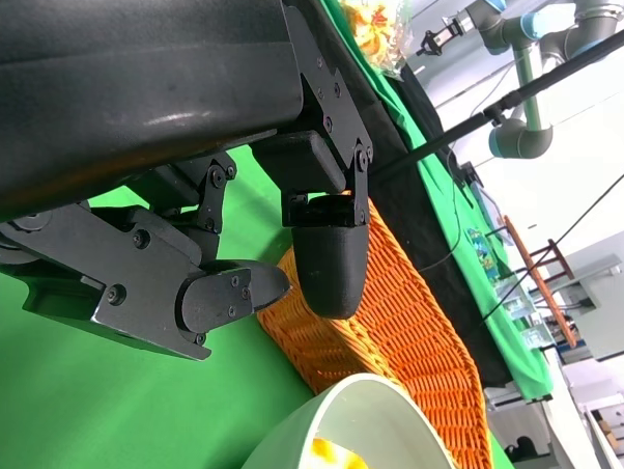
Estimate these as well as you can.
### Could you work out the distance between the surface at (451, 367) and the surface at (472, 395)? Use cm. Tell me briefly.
Around 3.5 centimeters.

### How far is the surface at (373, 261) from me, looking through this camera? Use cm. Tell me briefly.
44.8 centimeters or so.

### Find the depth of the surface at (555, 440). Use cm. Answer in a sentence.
That's 104.3 centimeters.

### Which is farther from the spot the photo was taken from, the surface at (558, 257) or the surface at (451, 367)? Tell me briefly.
Farther: the surface at (558, 257)

